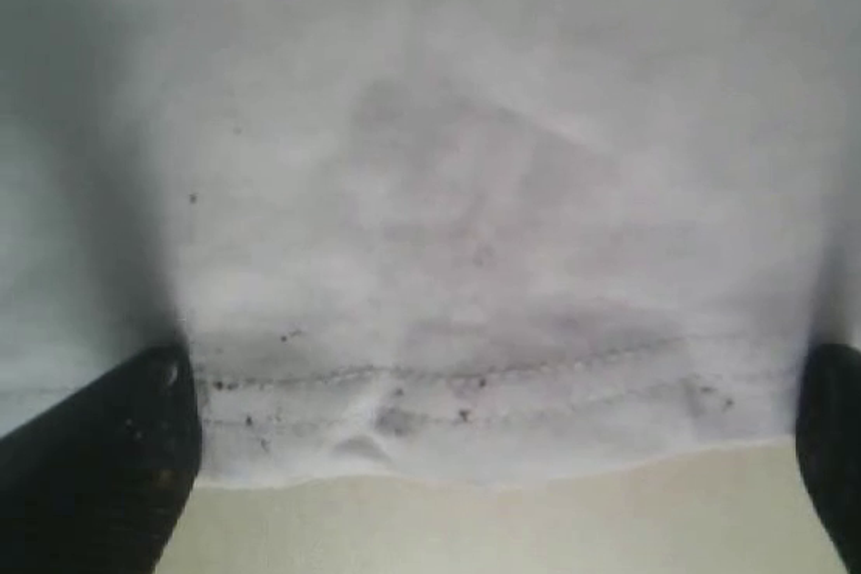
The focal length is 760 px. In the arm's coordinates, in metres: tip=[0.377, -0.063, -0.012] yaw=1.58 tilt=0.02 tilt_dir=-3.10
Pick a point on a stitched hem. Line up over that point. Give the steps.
Stitched hem: pixel (468, 391)
Spot straight below the gripper: (504, 398)
Gap right in the image ≈ -0.006 m
Gap up in the image ≈ 0.002 m
Image right, in the arm's axes = (cos(yaw), sin(yaw)) = (cos(1.58), sin(1.58)) = (-0.009, 1.000)
Image up, in the arm's axes = (-sin(yaw), cos(yaw)) = (-1.000, -0.009)
Move = gap right × image right + gap up × image up = -0.006 × (-0.009, 1.000) + 0.002 × (-1.000, -0.009) = (-0.002, -0.006) m
Target = tip + move = (0.377, -0.063) + (-0.002, -0.006) = (0.375, -0.069) m
Length of the move = √((-0.002)² + (-0.006)²) = 0.006 m
Lined up to begin with (within 0.02 m)? 0.006 < 0.02, so yes
